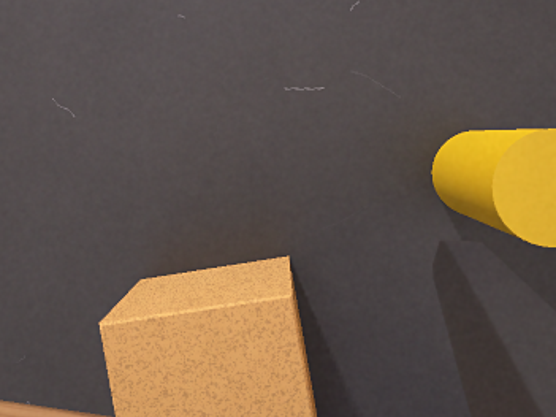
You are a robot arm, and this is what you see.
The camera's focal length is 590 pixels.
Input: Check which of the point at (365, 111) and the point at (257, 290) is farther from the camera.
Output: The point at (365, 111)
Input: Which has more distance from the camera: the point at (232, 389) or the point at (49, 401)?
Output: The point at (49, 401)
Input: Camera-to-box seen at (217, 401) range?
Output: 7.4 inches
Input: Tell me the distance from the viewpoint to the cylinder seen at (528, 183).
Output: 6.8 inches
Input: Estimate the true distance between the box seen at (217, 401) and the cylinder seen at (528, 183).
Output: 4.4 inches
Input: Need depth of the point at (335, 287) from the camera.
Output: 9.6 inches
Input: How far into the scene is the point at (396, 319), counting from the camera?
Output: 9.7 inches
